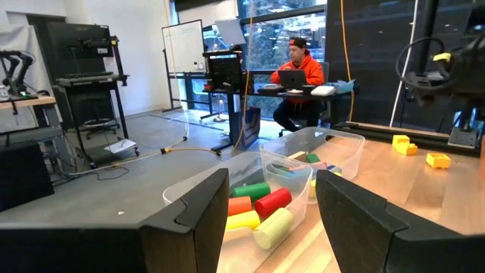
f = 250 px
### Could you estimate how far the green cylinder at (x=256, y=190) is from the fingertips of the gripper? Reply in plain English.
Something like 308 millimeters.

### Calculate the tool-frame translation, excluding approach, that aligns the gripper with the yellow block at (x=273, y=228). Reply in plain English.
That's 28 millimeters right and 168 millimeters down.

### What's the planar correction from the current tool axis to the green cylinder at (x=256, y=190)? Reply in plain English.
You'd move 9 millimeters right and 166 millimeters down.

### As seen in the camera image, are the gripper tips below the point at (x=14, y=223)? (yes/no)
No.

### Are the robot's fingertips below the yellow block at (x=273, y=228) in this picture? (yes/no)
No.

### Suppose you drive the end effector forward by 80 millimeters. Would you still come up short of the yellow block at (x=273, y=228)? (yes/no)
Yes.

